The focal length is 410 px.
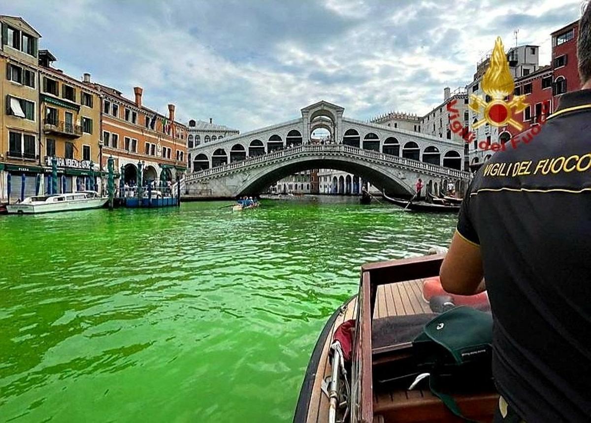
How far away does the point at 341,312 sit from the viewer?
2.79 meters

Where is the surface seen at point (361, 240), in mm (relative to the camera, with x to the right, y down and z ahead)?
(1445, 639, 9086)

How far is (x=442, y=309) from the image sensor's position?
248cm

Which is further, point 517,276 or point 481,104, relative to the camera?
point 481,104

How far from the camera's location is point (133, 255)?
7082 mm

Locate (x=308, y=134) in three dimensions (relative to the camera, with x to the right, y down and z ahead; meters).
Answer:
(1.07, -6.58, 35.19)

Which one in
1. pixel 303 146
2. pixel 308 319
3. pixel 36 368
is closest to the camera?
pixel 36 368

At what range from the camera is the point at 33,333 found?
3.55 m

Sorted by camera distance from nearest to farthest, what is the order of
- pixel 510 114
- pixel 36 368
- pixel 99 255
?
pixel 510 114 → pixel 36 368 → pixel 99 255

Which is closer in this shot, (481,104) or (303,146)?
(481,104)

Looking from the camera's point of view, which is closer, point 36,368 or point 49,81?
point 36,368

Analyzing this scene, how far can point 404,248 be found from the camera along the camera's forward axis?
787 centimetres

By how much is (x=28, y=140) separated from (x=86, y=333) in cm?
1768

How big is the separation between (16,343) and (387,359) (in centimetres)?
313

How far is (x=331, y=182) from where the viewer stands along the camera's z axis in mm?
58625

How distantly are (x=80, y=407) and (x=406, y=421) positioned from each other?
204 centimetres

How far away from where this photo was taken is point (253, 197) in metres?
30.9

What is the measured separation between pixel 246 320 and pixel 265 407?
1.44 metres

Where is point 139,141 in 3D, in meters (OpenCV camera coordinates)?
(-9.91, -4.48, 26.28)

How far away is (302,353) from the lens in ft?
10.6

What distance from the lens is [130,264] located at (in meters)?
6.29

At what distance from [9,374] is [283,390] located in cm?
189

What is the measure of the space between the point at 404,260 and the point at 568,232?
1.39 m
